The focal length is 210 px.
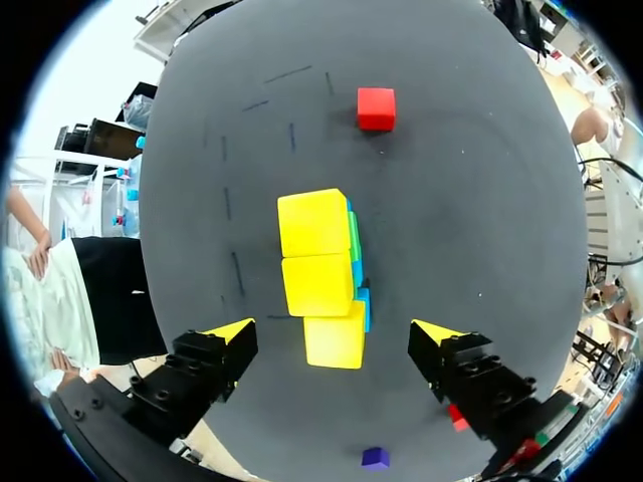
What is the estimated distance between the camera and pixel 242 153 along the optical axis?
7.81 inches

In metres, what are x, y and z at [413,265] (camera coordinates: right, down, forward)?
(0.071, 0.018, 0.175)

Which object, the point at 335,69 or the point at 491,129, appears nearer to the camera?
the point at 491,129

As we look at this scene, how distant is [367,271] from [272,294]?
96 millimetres

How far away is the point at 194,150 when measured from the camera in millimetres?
212

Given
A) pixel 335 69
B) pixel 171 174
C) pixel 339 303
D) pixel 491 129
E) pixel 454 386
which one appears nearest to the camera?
pixel 454 386

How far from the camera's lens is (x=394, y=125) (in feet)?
0.550

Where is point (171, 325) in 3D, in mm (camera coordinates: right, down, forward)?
(-253, 127, 245)

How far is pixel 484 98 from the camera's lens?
0.469 ft

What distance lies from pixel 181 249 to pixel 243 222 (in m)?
0.112

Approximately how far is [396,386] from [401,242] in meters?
0.156

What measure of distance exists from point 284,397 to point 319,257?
226 mm

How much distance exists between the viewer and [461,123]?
6.05 inches

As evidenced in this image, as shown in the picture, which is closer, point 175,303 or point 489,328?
point 489,328

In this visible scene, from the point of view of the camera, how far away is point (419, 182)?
0.552ft

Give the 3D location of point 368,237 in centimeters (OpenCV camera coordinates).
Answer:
(3.1, -0.7, 18.0)

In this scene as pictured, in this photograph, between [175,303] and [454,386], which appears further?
[175,303]

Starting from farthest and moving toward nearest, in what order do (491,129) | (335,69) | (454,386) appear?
(335,69), (491,129), (454,386)

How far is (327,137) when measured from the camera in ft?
0.592

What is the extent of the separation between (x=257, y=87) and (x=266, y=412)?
0.429 metres

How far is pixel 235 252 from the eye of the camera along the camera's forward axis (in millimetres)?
207

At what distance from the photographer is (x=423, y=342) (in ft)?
0.291

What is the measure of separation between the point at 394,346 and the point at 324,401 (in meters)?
0.114
